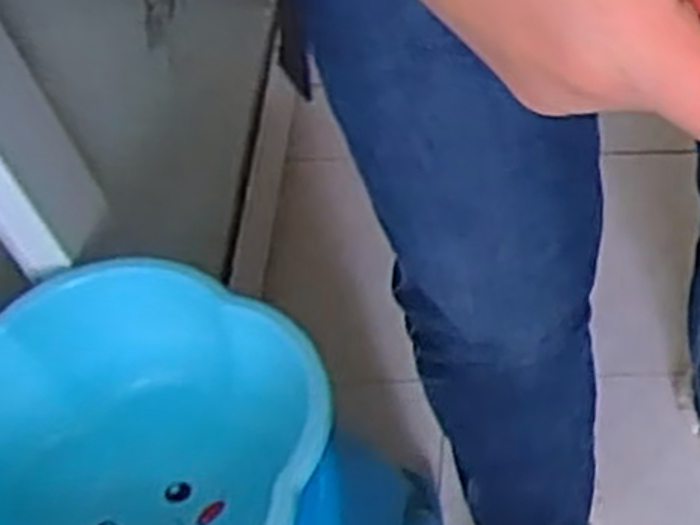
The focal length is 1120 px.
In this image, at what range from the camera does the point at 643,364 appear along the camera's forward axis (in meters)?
1.074

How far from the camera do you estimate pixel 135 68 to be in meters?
0.948

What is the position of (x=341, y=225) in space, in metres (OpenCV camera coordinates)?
(-0.001, -0.040, 1.253)

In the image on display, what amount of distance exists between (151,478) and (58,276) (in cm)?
14.7

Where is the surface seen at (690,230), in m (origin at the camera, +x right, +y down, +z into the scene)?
(0.359, -0.034, 1.141)

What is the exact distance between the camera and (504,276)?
2.033 ft

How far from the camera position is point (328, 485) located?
0.778m

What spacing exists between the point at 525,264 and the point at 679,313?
0.556 meters

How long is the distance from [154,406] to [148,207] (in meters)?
0.205

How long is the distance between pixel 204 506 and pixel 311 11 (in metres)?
0.403

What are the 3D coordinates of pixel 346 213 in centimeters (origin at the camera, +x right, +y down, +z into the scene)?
(0.3, -5.3, 126.0)

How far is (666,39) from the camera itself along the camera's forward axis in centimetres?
20.7

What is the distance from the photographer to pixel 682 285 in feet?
3.698

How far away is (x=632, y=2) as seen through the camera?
0.204 m

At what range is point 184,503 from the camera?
0.799 m

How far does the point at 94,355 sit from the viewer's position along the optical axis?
808 millimetres
